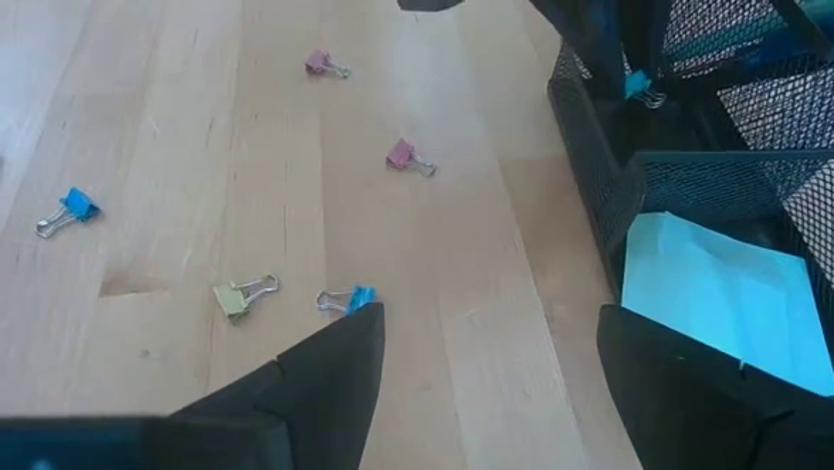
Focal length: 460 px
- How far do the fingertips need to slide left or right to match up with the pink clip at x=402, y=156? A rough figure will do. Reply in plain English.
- That's 39 mm to the left.
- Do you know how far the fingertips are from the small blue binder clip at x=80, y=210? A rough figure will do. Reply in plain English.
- Roughly 210 mm.
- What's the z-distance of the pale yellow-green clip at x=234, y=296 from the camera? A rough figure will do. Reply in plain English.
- About 194 mm from the camera.
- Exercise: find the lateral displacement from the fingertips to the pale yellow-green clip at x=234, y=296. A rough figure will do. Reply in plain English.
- 103 mm to the left, roughly.
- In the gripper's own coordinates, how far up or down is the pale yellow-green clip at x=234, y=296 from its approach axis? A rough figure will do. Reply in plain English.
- Go 28 mm down.
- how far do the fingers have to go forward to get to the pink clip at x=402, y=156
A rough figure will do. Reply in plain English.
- It's 153 mm.
